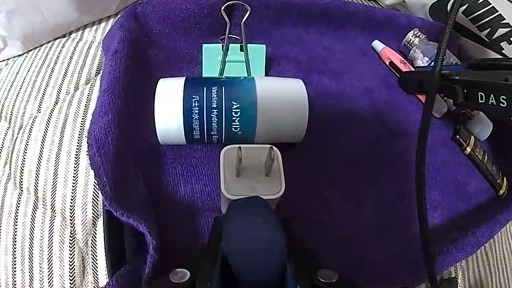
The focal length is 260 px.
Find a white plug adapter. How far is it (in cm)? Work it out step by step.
Location: (251, 169)
Edge pixels: (220, 178), (283, 176)
Size in the image = sqrt((283 - 220)^2 + (178 - 176)^2) = 63 px
True size ≈ 2.7 cm
Depth = focal length * true size / size in the image = 260 * 2.7 / 63 = 11.1 cm
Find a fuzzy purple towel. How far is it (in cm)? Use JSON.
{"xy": [346, 202], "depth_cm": 14.1}
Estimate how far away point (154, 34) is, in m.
0.161
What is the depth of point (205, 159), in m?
0.143
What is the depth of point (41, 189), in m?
0.126
